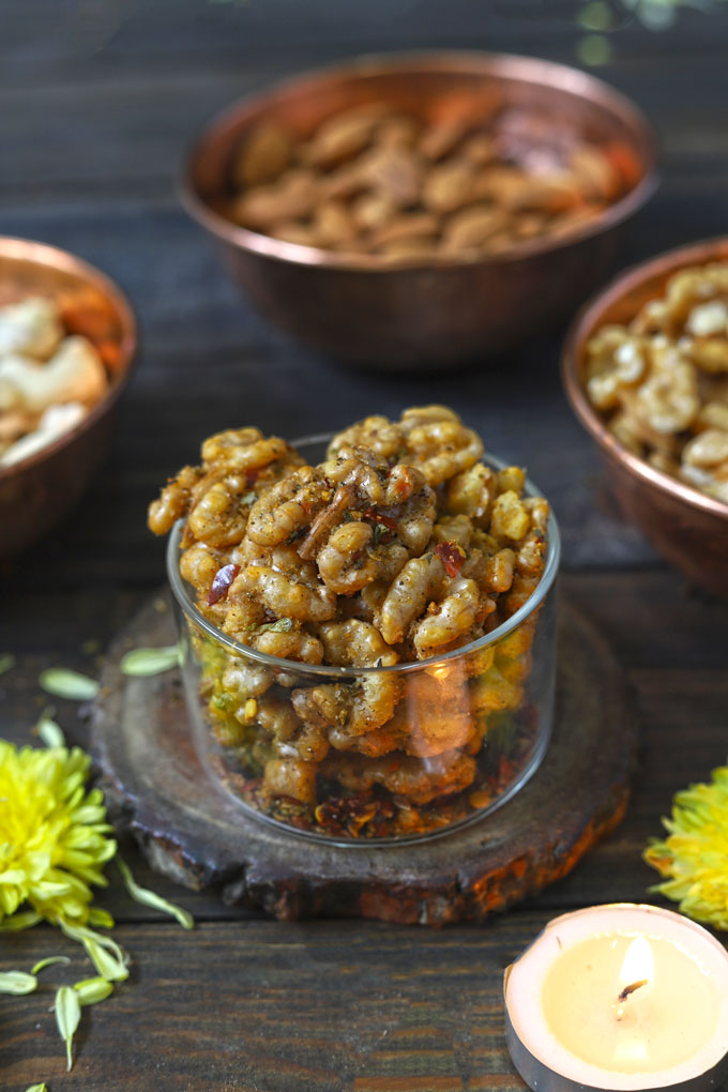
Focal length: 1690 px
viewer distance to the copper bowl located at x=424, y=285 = 438 mm
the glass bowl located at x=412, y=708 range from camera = 323 mm
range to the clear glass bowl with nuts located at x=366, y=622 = 327 mm
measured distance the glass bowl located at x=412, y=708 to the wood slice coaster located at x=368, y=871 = 39 mm
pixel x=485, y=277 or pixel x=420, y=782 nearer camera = pixel x=420, y=782
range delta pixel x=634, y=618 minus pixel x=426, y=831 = 62 mm
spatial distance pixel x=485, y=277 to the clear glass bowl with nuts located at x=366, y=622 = 144 mm
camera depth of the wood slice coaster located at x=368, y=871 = 339 mm
